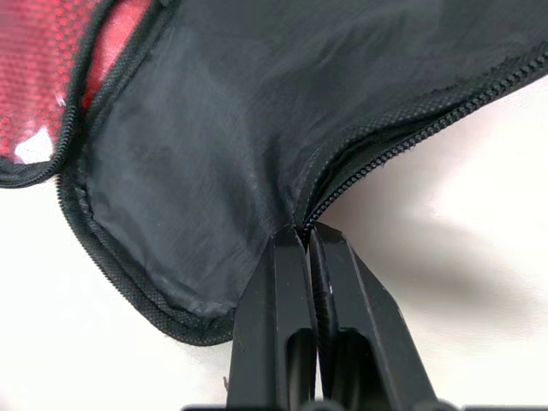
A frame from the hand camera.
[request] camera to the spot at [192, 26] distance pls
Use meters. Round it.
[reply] 0.13 metres
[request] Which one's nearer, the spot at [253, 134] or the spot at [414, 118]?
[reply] the spot at [414, 118]
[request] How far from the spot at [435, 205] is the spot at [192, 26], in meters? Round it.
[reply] 0.11 metres
